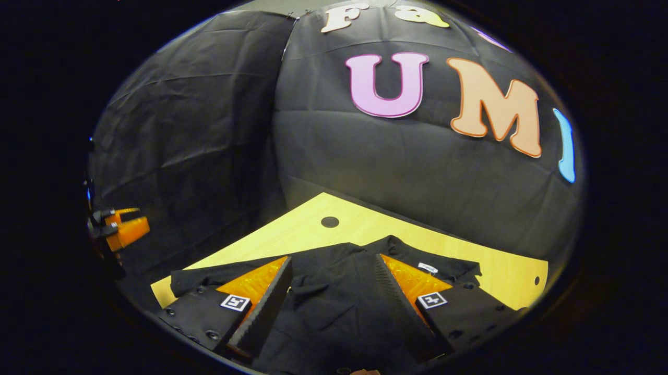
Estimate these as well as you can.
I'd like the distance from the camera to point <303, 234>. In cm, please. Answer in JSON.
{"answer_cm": 45.1}

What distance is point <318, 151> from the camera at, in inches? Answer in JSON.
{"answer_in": 27.3}

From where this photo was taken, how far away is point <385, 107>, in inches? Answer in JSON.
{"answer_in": 18.0}

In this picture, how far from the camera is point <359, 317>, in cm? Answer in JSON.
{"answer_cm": 23.1}

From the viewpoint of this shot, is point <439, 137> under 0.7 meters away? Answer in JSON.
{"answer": true}

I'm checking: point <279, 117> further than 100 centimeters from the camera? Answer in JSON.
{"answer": false}

